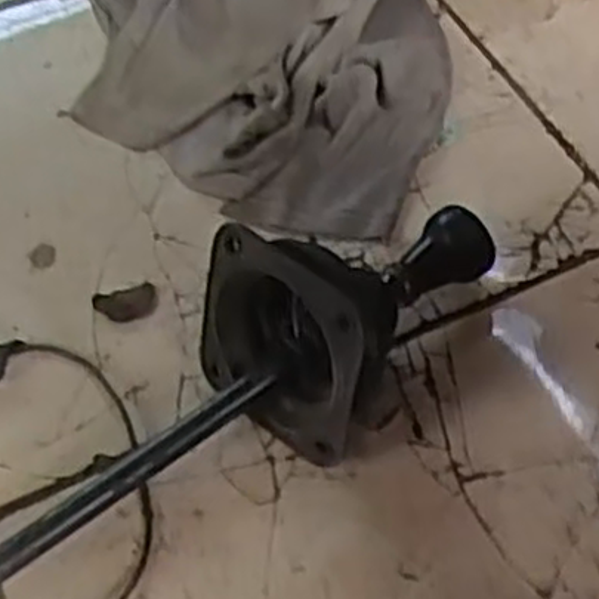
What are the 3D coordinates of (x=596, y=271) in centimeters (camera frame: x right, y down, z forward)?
(17.2, -1.6, 59.9)

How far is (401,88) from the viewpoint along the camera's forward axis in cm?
67.3

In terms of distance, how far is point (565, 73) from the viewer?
690 millimetres

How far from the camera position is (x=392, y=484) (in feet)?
1.740

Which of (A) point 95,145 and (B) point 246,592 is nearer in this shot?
(B) point 246,592

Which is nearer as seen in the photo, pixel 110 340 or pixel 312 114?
pixel 110 340

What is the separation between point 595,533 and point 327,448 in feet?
0.452

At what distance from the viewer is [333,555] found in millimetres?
510

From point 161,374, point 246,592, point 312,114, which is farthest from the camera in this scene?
point 312,114

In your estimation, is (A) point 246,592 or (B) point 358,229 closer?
(A) point 246,592

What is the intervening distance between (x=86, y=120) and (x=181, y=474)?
264 millimetres

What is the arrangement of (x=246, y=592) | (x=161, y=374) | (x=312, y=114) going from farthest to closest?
(x=312, y=114) → (x=161, y=374) → (x=246, y=592)

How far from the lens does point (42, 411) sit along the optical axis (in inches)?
22.23

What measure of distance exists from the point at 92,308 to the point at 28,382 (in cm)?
5.5

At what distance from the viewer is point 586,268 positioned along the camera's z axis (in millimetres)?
600

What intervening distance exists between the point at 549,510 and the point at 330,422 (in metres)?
0.117

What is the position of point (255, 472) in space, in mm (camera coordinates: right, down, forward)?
(-22, 88, 540)

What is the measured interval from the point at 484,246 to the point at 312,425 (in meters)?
0.137

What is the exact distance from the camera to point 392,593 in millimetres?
495

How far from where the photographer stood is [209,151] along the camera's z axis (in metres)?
0.649

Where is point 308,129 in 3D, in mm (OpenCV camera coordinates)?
(6, -105, 659)

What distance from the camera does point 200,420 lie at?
1.742 ft

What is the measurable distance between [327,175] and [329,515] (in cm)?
22.4
